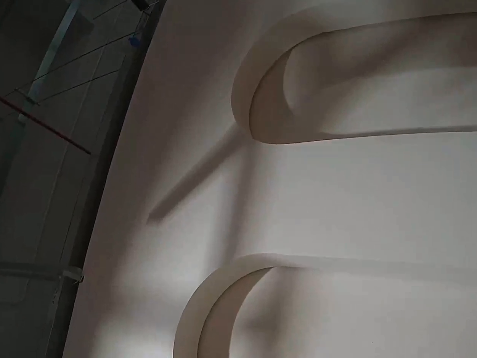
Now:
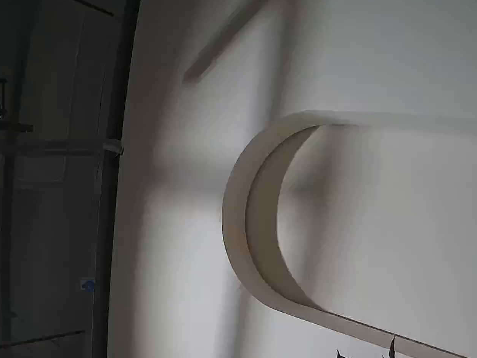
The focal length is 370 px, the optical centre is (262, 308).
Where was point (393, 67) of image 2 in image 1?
[337, 218]
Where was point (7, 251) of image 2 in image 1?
out of view
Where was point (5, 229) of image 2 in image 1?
out of view
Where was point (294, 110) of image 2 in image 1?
[249, 252]
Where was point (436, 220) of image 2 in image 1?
[383, 357]
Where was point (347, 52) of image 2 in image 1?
[296, 204]
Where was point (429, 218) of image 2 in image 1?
[376, 355]
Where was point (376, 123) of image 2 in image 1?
[323, 267]
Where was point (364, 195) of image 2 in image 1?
[313, 332]
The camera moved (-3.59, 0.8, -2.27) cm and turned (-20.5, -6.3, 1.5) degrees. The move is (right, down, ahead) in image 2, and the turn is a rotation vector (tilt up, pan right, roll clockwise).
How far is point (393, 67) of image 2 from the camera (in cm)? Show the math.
In image 1: (337, 218)
Lens distortion: too large to triangulate
Estimated depth ≈ 117.1 cm
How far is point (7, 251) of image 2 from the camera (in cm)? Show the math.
In image 1: out of view, so can't triangulate
Estimated depth ≈ 331.7 cm
